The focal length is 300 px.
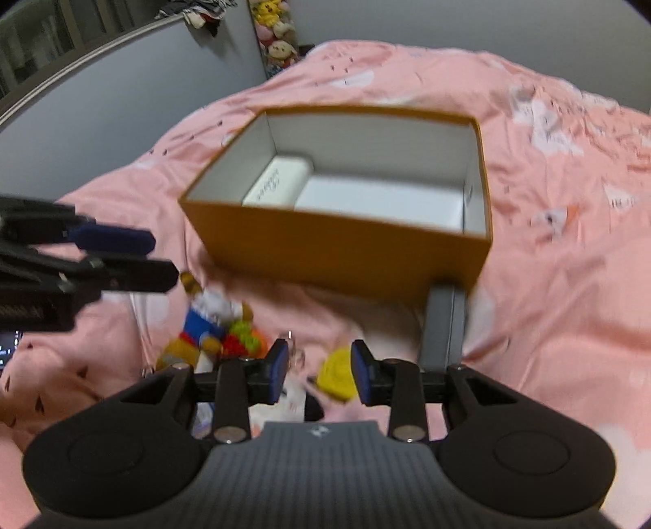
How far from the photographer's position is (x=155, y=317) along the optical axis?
0.301 m

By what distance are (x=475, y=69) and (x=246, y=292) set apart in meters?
0.564

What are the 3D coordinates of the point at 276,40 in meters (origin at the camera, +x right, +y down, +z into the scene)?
(-0.296, -1.571, 1.586)

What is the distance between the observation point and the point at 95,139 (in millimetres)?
974

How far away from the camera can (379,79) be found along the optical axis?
52.5cm

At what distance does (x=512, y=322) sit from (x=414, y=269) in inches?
3.55

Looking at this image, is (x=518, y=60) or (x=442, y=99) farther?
(x=518, y=60)

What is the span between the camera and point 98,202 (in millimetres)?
332

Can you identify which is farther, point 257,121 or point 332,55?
point 332,55

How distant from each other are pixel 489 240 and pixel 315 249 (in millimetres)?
135

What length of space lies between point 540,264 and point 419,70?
463 millimetres

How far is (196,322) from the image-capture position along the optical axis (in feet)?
0.794

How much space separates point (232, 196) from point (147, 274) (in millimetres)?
220

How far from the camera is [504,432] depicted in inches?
1.98

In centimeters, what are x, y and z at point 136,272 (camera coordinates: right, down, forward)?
(-10.7, -0.1, 15.5)

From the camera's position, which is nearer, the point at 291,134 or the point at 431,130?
the point at 431,130

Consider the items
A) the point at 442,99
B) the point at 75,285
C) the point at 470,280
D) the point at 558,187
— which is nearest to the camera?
the point at 75,285

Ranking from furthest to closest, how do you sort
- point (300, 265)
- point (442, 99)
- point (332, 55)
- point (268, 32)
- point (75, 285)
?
point (268, 32) > point (332, 55) > point (442, 99) > point (300, 265) > point (75, 285)

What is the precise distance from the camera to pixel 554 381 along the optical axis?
140mm

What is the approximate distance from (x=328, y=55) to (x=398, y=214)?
2.191ft

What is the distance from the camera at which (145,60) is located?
1.017 meters

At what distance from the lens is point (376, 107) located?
0.326 m

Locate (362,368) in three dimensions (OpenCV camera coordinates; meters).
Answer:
(0.015, 0.033, 0.103)
